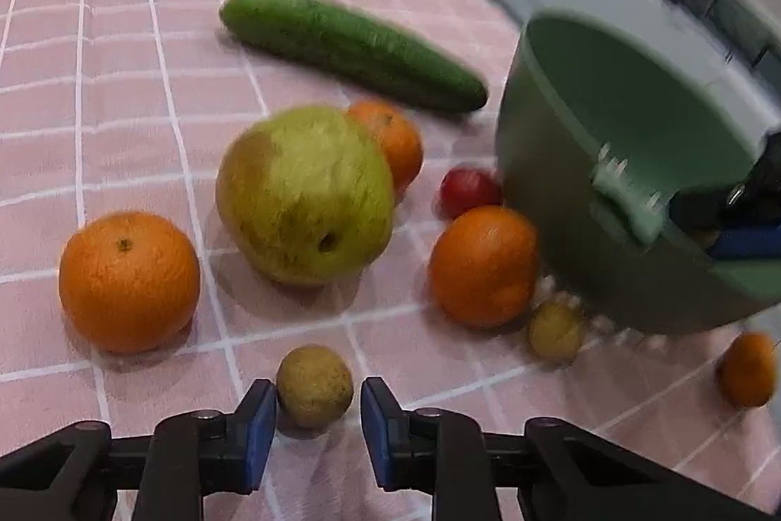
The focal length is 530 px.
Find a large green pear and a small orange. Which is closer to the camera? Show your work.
Large green pear: at (306, 194), depth ~ 17.1 cm
Small orange: at (748, 368), depth ~ 22.6 cm
Depths: 17.1 < 22.6
Closer to the camera: large green pear
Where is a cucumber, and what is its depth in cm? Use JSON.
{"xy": [352, 47], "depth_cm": 28.1}
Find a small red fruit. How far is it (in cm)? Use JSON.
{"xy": [469, 191], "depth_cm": 24.6}
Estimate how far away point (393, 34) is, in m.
0.282
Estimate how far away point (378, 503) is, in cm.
17.2
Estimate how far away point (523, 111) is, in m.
0.210
